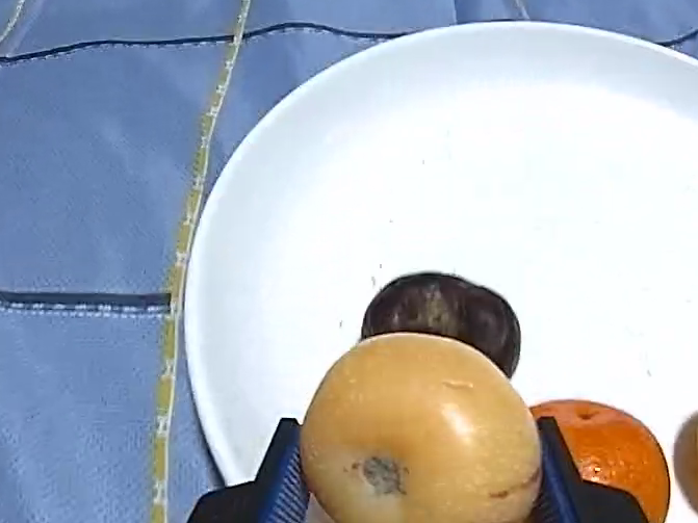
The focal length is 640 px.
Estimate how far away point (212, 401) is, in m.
0.14
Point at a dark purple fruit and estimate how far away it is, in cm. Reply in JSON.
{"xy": [438, 305], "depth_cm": 17.1}
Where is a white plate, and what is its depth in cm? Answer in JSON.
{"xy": [670, 235], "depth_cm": 22.7}
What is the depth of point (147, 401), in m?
0.18
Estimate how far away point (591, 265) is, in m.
0.22
